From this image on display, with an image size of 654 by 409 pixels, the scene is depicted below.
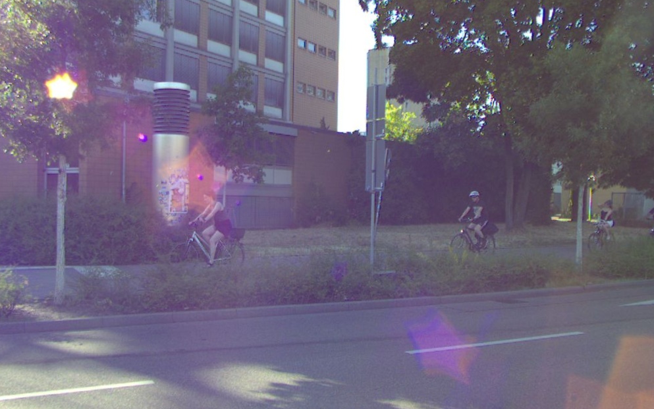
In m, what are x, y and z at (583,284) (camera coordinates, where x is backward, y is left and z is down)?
(-13.96, -5.18, 1.59)

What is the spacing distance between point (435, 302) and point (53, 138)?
6.68 m

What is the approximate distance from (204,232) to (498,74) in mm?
16913

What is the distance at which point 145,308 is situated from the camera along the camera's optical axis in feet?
30.8

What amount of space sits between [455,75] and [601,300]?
1545cm

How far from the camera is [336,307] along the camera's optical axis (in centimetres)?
1055

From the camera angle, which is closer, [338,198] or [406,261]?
[406,261]

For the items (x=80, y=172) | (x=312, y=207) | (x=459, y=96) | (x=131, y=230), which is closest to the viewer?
(x=131, y=230)

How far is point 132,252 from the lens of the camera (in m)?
14.7

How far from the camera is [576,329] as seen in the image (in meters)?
8.96

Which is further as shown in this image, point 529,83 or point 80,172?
point 529,83

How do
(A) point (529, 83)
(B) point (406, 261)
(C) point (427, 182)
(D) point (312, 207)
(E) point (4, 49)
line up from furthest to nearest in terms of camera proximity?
(C) point (427, 182) → (D) point (312, 207) → (A) point (529, 83) → (B) point (406, 261) → (E) point (4, 49)

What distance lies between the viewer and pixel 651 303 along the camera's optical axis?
11.7m

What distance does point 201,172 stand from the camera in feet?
86.6

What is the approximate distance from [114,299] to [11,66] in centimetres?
342

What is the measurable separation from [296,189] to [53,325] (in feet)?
78.5

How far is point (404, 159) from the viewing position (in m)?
35.3

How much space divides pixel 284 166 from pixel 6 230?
60.2ft

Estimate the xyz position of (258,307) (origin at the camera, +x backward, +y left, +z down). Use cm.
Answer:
(-981, 105, 149)

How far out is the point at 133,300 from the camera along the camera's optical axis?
9.41m

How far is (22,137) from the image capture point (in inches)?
341

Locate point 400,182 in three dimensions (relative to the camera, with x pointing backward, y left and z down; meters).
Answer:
(-34.71, -3.72, -1.10)

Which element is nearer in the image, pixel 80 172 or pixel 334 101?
pixel 80 172
